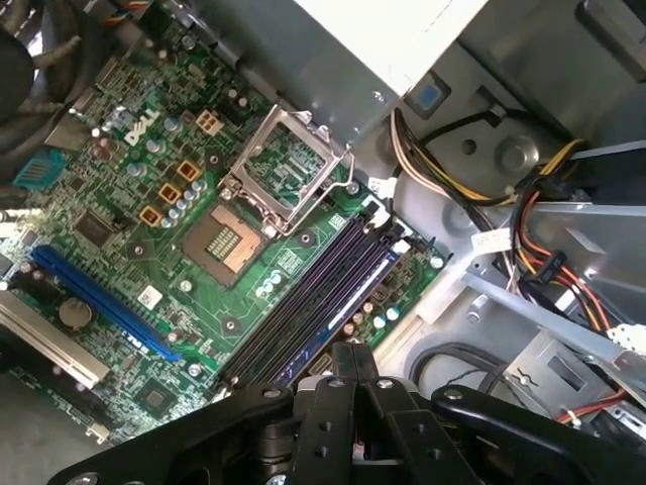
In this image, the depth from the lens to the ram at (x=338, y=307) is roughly 25.2 cm.
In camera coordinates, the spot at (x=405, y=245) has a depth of 23.4 cm.
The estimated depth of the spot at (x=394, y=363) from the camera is 28.0 cm.
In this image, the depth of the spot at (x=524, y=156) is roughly 26.2 cm.
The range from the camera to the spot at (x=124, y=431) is 26.7 cm.
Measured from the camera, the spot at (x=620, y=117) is 19.3 cm away.
